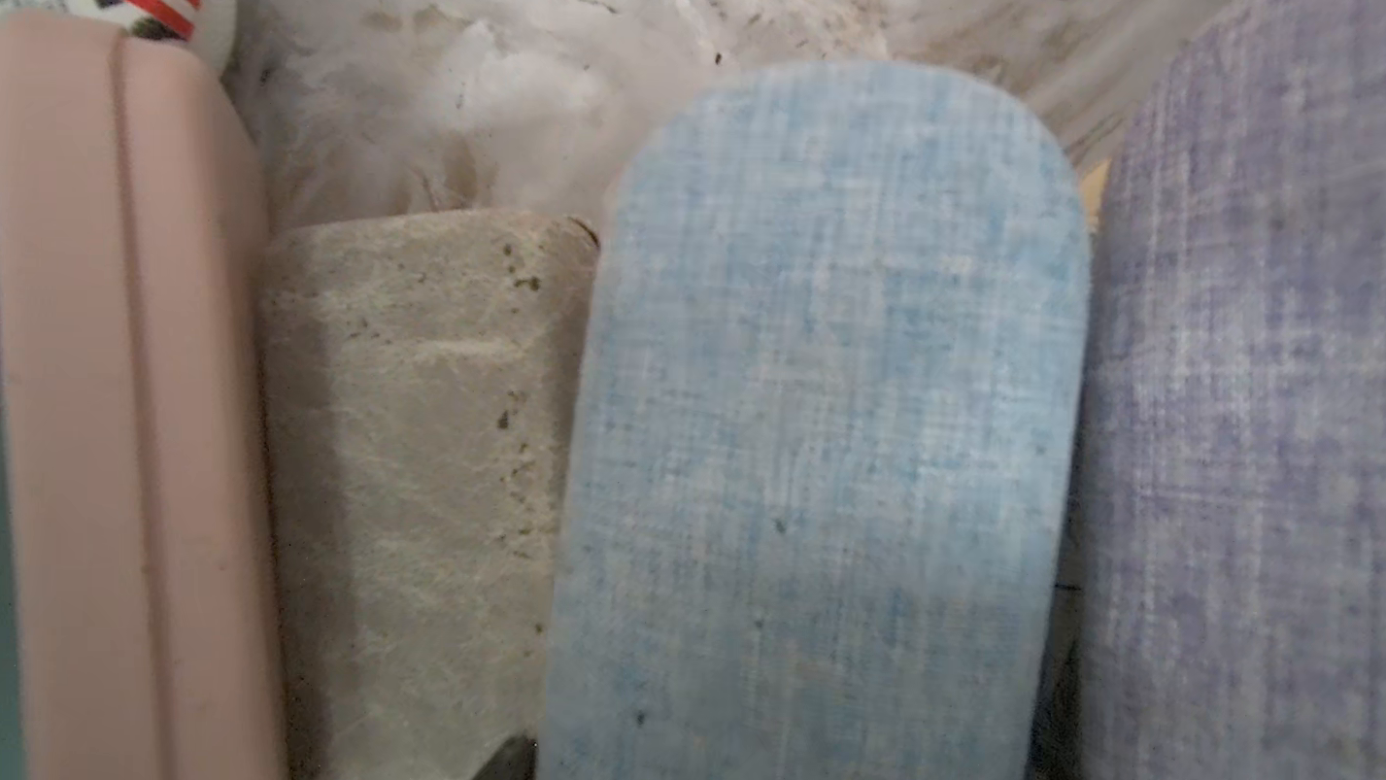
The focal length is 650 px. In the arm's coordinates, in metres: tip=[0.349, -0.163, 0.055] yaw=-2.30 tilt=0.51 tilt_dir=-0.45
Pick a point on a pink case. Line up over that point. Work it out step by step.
Pink case: pixel (126, 186)
Where the gripper would land: (761, 764)
Error right in the picture ≈ -0.093 m
Error up in the picture ≈ 0.080 m
Picture right, in the arm's axes = (cos(yaw), sin(yaw)) = (cos(-2.30), sin(-2.30)) = (-0.666, -0.746)
Picture up, in the arm's axes = (-sin(yaw), cos(yaw)) = (0.746, -0.666)
Move = error right × picture right + error up × picture up = -0.093 × (-0.666, -0.746) + 0.080 × (0.746, -0.666) = (0.122, 0.016) m
Target = tip + move = (0.349, -0.163) + (0.122, 0.016) = (0.471, -0.147) m
Distance to move = √(0.122² + 0.016²) = 0.123 m
Lined up before the move (within 0.02 m)? 0.123 ≥ 0.02, so no
